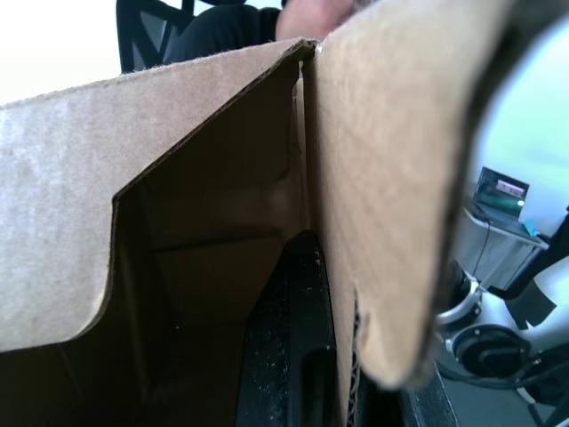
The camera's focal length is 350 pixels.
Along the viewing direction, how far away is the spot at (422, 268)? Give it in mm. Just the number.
42

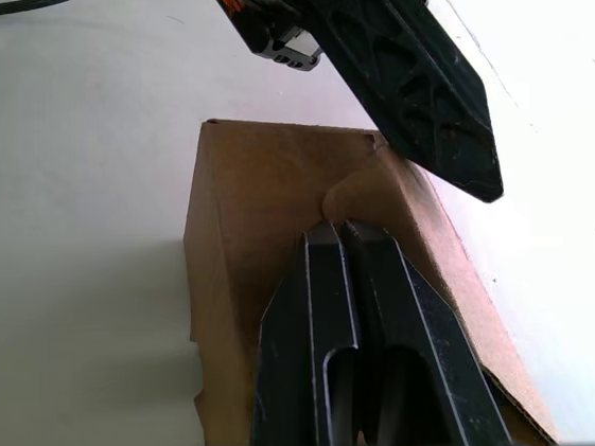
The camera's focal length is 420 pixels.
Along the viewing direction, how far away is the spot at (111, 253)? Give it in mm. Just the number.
138

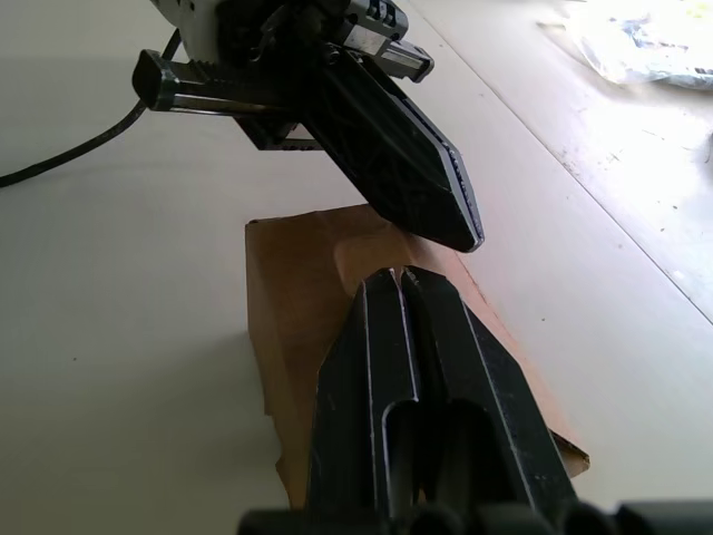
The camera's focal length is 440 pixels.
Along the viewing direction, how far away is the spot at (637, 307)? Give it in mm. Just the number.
230

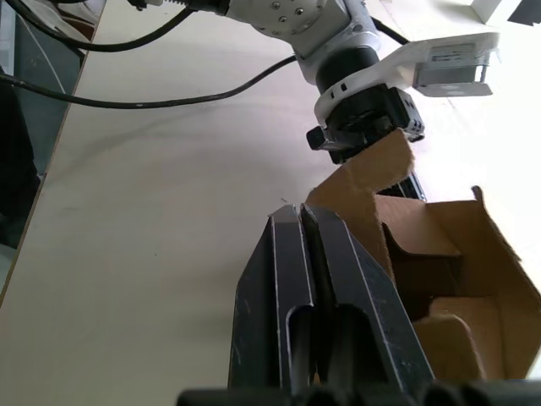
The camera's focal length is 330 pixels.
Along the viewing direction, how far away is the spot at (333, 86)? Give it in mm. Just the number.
215

